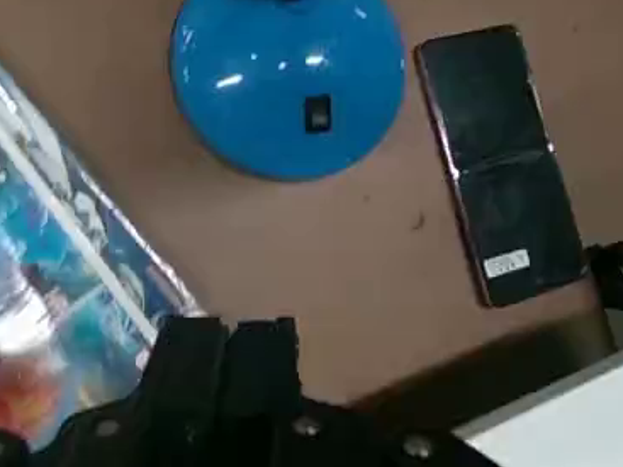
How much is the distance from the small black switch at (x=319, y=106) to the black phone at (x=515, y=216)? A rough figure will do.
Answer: Measured in 3D, the distance from the small black switch at (x=319, y=106) to the black phone at (x=515, y=216) is 150 millimeters.
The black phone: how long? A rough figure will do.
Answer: At its longest, the black phone measures roughly 167 millimeters.
